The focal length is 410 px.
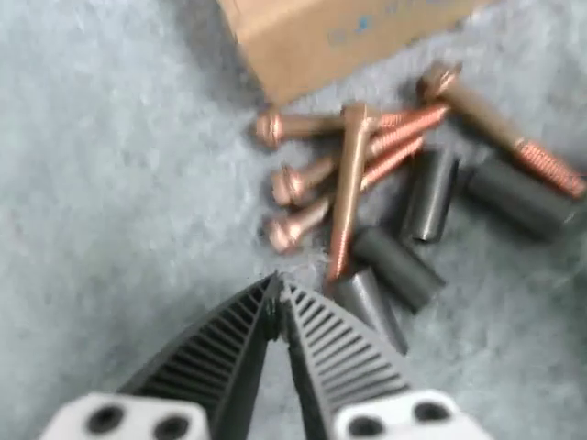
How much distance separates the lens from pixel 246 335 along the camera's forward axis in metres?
0.105

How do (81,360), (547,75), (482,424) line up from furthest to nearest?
(81,360) > (547,75) > (482,424)

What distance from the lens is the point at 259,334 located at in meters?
0.112

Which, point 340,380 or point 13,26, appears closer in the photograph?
point 340,380

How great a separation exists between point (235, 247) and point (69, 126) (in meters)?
0.121

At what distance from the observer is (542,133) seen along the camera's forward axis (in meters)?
0.162

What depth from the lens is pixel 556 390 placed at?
0.142m

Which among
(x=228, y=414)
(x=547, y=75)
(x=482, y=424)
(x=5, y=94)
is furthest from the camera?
(x=5, y=94)

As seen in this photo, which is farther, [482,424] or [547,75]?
[547,75]

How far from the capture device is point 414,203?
0.156 m

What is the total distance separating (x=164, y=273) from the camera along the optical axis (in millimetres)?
189

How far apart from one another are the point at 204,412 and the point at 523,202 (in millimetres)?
126

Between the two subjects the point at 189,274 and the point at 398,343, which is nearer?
the point at 398,343

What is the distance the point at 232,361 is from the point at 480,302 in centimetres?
10.2

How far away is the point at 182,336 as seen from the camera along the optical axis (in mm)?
100

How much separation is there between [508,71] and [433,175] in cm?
6.0

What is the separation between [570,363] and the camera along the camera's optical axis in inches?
5.63

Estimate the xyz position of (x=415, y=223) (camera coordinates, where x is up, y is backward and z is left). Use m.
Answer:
(0.000, -0.153, -0.046)

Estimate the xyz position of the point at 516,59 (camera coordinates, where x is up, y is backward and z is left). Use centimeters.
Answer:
(6.8, -17.1, -9.2)

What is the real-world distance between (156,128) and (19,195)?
0.084m

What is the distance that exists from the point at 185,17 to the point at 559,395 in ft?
0.783

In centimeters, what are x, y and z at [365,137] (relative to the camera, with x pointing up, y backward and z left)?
(3.2, -15.7, -2.8)

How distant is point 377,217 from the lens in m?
0.170
